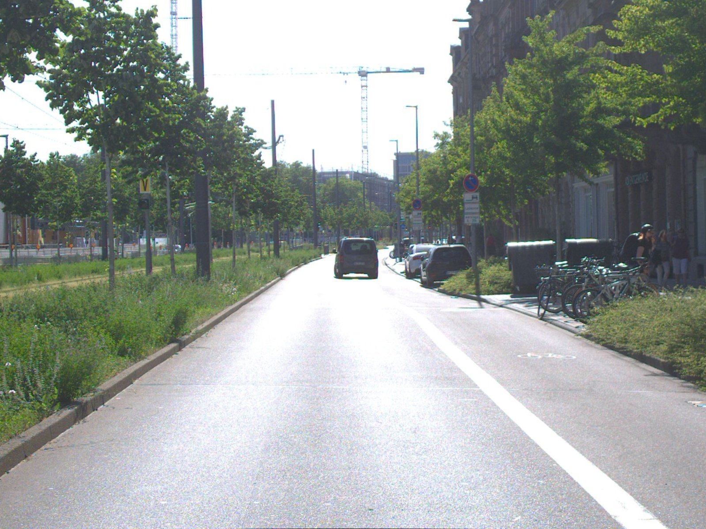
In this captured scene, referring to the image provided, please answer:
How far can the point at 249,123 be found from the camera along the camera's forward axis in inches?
1735

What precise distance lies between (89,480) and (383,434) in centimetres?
346

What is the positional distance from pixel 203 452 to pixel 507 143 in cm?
4252

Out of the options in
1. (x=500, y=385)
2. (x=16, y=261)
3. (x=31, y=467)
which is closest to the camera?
(x=31, y=467)

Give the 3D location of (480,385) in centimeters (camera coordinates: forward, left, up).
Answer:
(1672, -141, -134)

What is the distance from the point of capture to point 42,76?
13.6 meters

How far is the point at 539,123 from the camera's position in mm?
42871

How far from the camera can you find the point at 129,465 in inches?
414

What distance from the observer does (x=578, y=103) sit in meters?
42.9

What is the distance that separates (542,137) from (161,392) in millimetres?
29364

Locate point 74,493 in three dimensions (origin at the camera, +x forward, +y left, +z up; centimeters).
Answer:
(926, 171, -140)

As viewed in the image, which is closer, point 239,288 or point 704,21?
point 704,21

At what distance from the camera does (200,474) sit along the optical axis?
10.1m

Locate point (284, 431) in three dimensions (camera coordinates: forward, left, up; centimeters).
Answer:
(1249, 56, -137)

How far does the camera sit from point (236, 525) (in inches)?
329

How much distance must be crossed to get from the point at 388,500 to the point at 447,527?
100cm

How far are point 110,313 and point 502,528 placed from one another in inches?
568

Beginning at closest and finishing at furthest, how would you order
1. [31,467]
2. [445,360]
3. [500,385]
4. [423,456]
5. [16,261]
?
1. [31,467]
2. [423,456]
3. [500,385]
4. [445,360]
5. [16,261]

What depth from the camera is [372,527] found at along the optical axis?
829 centimetres

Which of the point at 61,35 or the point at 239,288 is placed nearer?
the point at 61,35

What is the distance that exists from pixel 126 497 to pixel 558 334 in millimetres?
17204

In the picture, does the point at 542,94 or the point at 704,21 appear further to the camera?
the point at 542,94

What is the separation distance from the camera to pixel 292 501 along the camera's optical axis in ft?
30.1
